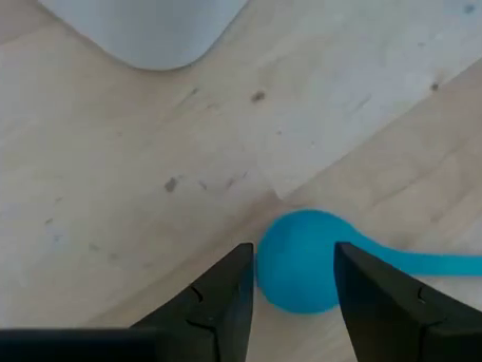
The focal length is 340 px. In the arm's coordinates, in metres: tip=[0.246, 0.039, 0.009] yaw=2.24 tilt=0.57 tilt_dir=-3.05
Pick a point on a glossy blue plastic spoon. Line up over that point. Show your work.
Glossy blue plastic spoon: pixel (312, 262)
Spot straight below the gripper: (284, 252)
Gap right in the image: about 0.010 m
Gap up in the image: about -0.003 m
Image right, in the arm's axes = (cos(yaw), sin(yaw)) = (cos(2.24), sin(2.24)) = (-0.620, 0.784)
Image up, in the arm's axes = (-sin(yaw), cos(yaw)) = (-0.784, -0.620)
Move = gap right * image right + gap up * image up = 0.010 * (-0.620, 0.784) + (-0.003) * (-0.784, -0.620) = (-0.004, 0.010) m
New position = tip + move = (0.246, 0.039) + (-0.004, 0.010) = (0.242, 0.049) m
Length of the move = sqrt((-0.004)^2 + 0.010^2) = 0.011 m
Lined up to begin with (within 0.02 m)? 0.011 < 0.02, so yes
